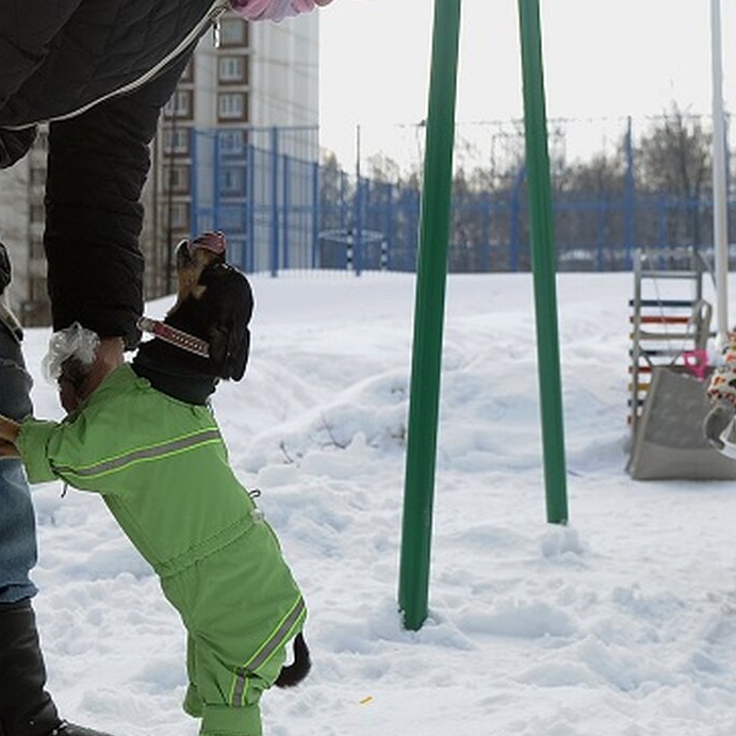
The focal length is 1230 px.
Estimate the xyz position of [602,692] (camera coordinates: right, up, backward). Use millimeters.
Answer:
(461, -637, -2457)

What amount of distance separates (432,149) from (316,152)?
17131 mm

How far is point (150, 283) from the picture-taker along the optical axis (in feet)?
50.4

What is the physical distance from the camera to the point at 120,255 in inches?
78.9

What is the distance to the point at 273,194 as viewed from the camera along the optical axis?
18.4m

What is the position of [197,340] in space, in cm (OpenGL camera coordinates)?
(-24, 4, -174)

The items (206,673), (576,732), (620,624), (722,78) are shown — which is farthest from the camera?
(722,78)

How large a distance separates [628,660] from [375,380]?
3861 mm

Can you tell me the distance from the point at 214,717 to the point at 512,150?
62.1 feet

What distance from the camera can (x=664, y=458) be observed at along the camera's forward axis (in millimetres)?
5582

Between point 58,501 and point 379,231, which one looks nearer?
point 58,501

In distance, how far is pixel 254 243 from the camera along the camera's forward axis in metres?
18.3

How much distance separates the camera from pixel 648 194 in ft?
64.5

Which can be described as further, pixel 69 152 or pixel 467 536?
pixel 467 536

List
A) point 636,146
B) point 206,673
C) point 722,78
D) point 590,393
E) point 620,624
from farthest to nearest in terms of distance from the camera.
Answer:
point 636,146 > point 590,393 > point 722,78 > point 620,624 > point 206,673

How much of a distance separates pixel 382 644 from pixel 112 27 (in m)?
1.71

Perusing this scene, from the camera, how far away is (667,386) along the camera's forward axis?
19.4 feet

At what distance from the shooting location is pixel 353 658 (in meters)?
2.69

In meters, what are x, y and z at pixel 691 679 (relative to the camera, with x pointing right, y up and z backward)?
(0.69, -0.66, -2.64)

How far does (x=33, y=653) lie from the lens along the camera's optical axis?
75.7 inches

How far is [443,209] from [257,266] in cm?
1551

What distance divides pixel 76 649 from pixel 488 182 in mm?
18428

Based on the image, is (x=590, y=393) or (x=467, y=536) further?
(x=590, y=393)
